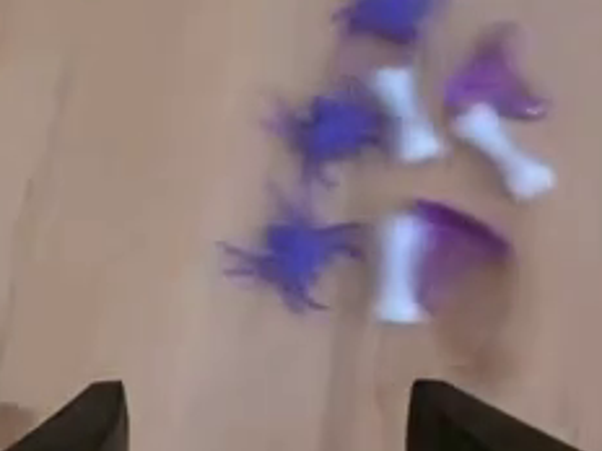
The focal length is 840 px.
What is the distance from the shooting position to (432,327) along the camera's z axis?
189 mm

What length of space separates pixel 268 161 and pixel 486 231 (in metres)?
0.054

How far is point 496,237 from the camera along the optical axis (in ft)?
0.639

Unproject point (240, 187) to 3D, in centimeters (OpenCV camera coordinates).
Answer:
(-1.5, -0.9, 20.6)

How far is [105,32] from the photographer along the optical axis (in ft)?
0.748

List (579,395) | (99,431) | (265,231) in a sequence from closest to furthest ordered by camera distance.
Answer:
(99,431) → (579,395) → (265,231)

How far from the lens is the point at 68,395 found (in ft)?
0.633

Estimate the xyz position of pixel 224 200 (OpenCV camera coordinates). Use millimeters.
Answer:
(-19, -6, 206)

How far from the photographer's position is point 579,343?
0.185 metres

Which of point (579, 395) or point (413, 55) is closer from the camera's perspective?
point (579, 395)

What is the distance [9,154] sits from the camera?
218 millimetres

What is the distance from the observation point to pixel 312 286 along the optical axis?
196 millimetres

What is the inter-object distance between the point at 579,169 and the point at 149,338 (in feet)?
0.345

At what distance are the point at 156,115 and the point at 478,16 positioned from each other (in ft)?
0.273

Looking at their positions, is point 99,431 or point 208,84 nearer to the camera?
point 99,431

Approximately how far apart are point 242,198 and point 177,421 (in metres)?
0.056

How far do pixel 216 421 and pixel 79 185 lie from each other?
0.071m

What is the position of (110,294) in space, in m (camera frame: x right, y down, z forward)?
(-0.047, 0.017, 0.201)

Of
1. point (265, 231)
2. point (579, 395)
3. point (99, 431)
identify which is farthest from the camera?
point (265, 231)

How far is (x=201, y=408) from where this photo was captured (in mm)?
188

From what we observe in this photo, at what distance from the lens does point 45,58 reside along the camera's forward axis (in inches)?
8.96

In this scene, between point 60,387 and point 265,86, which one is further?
point 265,86
